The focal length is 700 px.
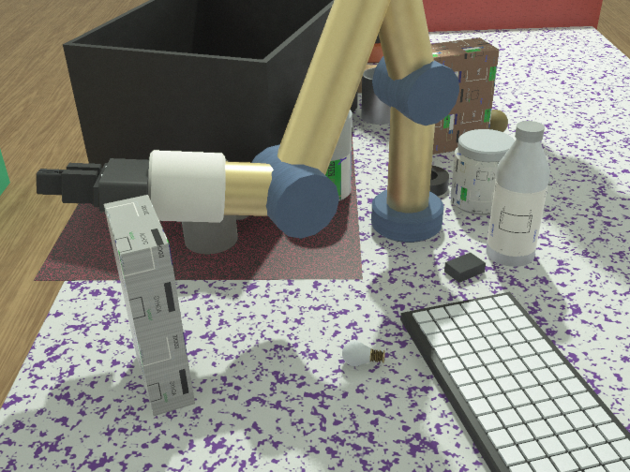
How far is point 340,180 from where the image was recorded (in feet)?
3.174

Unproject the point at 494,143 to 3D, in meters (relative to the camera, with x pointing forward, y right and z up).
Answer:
(0.922, 0.234, 0.121)

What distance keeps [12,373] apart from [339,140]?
1.143 meters

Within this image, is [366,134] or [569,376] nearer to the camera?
[569,376]

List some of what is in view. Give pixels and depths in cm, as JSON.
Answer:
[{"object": "jar", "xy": [477, 169], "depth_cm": 91.4}, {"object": "box", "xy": [151, 302], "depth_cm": 59.2}, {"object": "bottle", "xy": [518, 198], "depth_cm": 80.4}, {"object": "block", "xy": [464, 267], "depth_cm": 83.1}]

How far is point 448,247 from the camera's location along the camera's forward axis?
2.925ft

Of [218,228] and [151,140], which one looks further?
[151,140]

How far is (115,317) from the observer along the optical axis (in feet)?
2.576

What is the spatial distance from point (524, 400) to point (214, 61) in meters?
0.532

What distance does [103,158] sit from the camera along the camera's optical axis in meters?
1.011

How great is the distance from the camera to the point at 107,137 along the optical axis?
0.987 metres

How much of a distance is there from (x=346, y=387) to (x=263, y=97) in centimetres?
38.0

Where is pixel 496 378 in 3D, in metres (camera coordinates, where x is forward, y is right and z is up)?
(0.679, 0.174, -0.137)

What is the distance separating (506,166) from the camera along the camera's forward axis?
2.627 ft

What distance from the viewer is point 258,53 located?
1.275m

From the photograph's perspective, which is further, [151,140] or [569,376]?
[151,140]

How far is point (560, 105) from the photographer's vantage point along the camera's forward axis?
4.131 ft

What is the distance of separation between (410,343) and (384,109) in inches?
22.07
